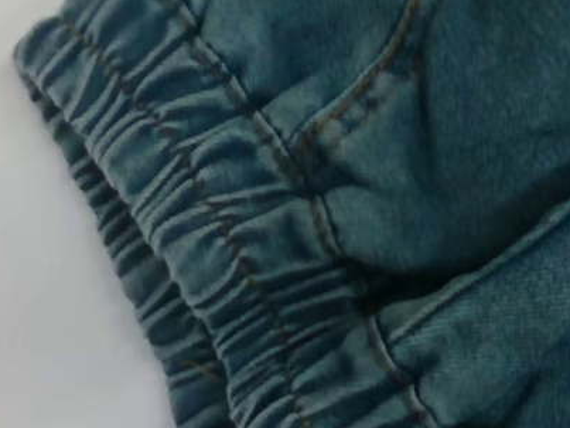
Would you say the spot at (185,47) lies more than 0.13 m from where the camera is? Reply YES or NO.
YES.
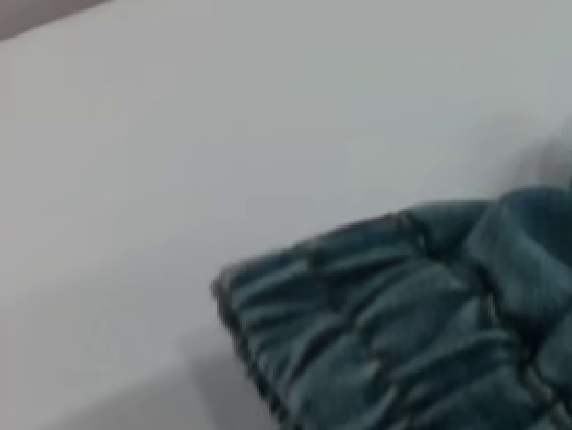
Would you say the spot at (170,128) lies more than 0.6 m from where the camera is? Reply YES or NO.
NO.
